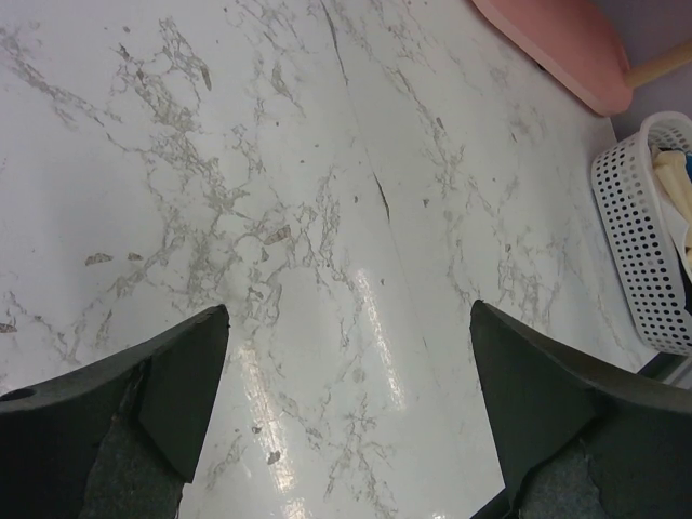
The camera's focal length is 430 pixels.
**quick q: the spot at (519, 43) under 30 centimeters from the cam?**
no

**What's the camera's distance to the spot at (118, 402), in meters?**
It's 0.080 meters away.

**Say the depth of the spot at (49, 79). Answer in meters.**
The camera is 0.274 meters from the spot at (49, 79).

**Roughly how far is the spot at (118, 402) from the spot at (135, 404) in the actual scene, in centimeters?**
Best guess: 0.7 centimeters.

